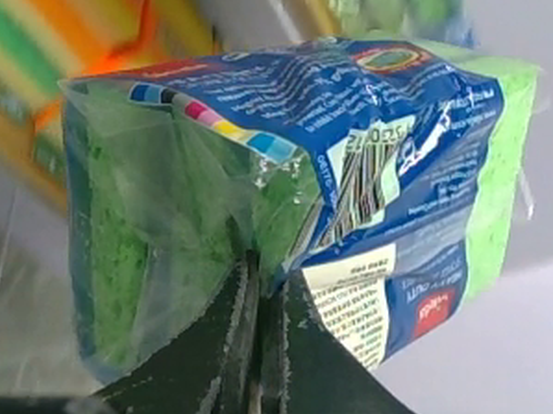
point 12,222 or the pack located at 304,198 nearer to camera The pack located at 304,198
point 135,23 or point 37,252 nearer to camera Point 135,23
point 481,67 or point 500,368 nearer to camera Point 481,67
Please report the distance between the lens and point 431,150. Roughly 172 mm
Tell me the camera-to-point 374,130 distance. Roughly 153 mm
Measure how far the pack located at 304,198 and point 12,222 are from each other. Roughly 643 mm
